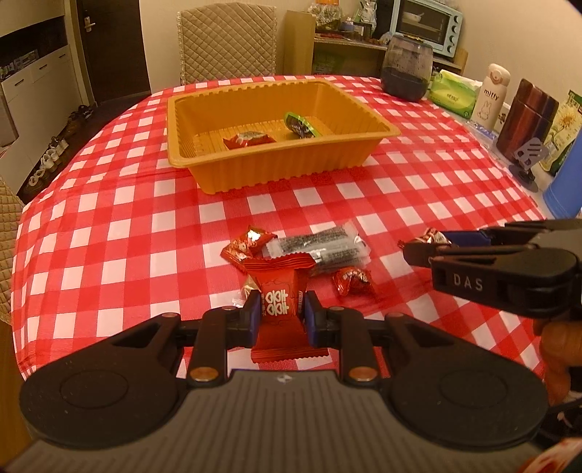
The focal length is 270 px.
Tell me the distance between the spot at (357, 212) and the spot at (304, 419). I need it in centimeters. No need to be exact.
27 centimeters
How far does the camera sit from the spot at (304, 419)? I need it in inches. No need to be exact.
2 inches
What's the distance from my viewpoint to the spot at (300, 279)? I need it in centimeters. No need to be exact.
15 centimeters
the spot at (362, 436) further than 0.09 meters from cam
no
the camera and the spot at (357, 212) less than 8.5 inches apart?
no
